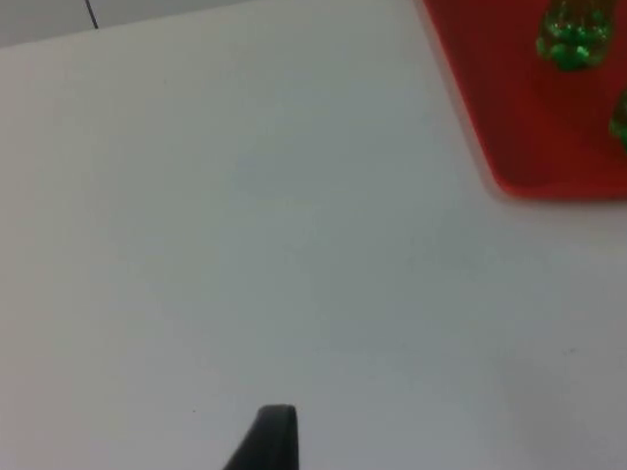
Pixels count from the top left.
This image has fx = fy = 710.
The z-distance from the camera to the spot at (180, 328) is 18.6 inches.
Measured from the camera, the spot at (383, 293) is 18.8 inches away.
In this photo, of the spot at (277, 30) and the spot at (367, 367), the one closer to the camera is the spot at (367, 367).
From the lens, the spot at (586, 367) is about 17.0 inches away.
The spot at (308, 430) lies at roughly 16.4 inches from the camera.
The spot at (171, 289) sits 19.4 inches from the camera.
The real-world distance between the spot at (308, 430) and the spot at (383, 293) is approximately 4.3 inches.
